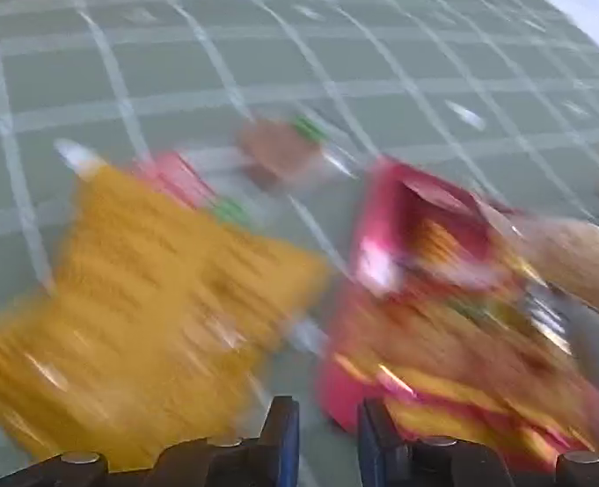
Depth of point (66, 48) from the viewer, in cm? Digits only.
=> 28
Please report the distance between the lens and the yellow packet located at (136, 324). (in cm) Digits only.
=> 17
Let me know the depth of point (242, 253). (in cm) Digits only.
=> 20
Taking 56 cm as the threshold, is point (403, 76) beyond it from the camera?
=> nope
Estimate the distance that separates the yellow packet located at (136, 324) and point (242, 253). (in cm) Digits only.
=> 4
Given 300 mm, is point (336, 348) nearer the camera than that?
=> yep
